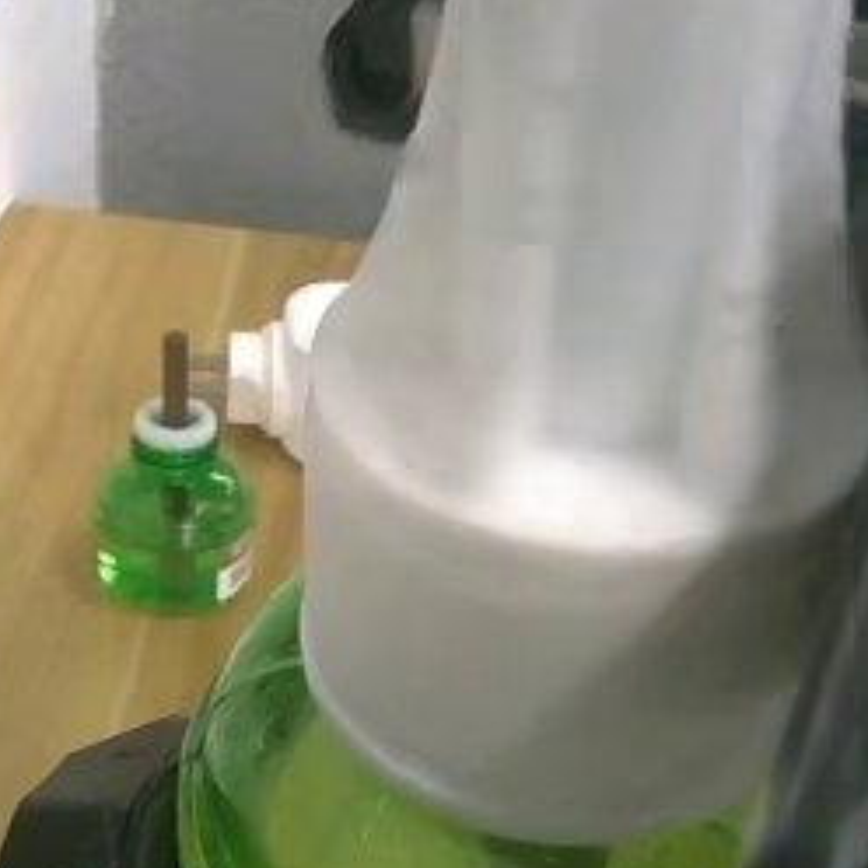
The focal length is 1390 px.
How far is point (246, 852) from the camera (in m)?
0.072
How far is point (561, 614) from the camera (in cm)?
5.4
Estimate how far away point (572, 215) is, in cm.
5.1
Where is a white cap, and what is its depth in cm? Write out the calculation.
Location: (596, 425)
Endpoints: (333, 309), (858, 326)
Span in the image = √((858 − 333)² + (326 − 309)²) = 525 px
True span ≈ 2.2 cm
Distance from the camera = focal length × true span ÷ span in the image = 1390 × 2.2 ÷ 525 = 5.8 cm
